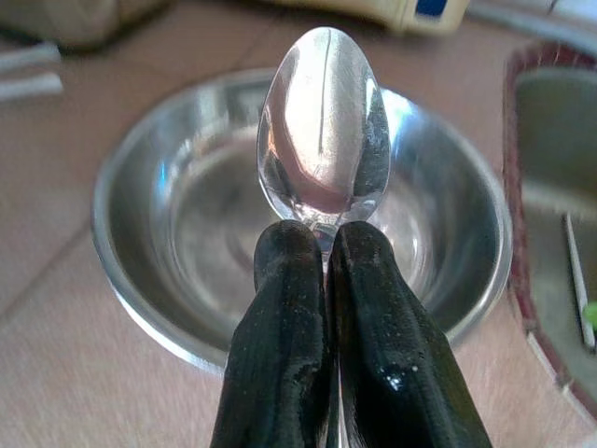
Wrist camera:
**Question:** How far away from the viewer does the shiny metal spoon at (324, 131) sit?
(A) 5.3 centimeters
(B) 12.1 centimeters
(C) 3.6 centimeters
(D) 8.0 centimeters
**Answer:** (B)

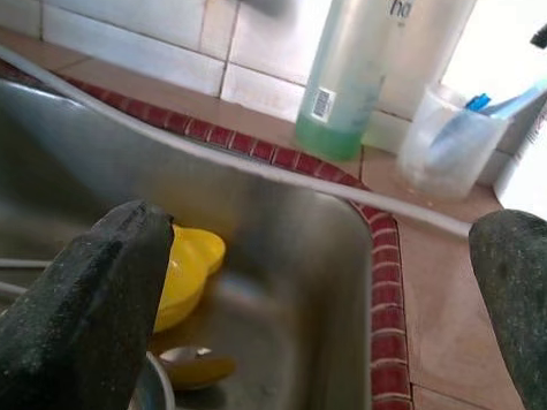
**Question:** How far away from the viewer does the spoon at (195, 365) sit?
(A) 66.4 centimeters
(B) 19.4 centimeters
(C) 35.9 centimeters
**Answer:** (C)

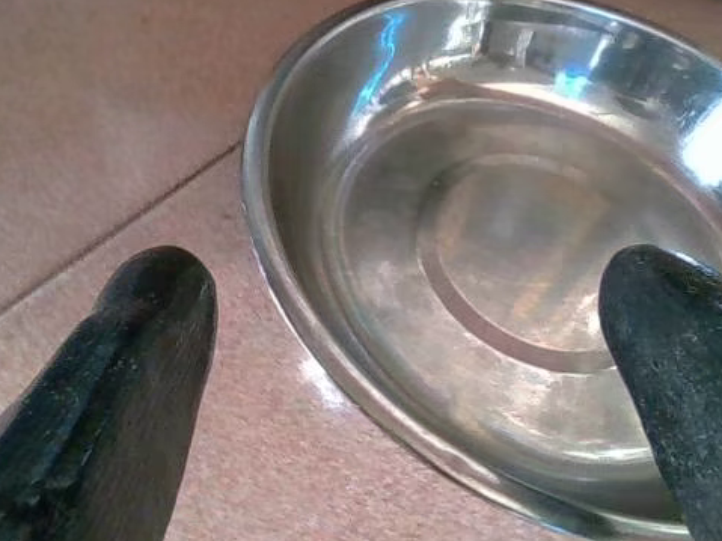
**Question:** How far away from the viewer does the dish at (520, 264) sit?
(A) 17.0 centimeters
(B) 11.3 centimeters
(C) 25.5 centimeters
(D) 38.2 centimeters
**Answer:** (A)

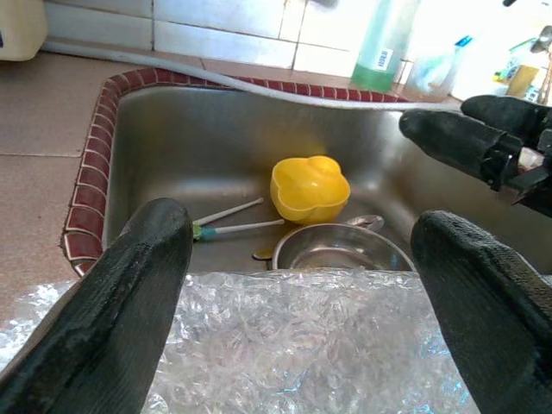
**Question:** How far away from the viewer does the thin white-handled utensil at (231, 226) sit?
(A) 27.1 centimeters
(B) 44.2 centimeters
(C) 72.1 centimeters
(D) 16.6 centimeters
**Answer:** (B)

